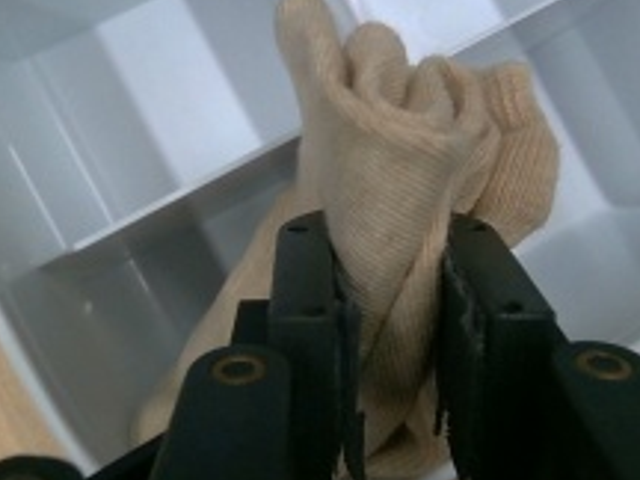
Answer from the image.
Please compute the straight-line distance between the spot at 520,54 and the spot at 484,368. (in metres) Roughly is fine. It's about 0.14 m.
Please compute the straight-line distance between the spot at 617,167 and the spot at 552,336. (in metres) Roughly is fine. It's about 0.13 m.
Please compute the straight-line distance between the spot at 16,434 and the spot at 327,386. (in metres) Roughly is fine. It's about 0.13 m.
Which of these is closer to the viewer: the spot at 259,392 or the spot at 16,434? It looks like the spot at 259,392 is nearer.
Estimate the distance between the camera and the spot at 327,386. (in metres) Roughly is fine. It's roughly 0.07 m from the lens.
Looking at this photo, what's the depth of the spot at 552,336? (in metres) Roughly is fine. Around 0.07 m.
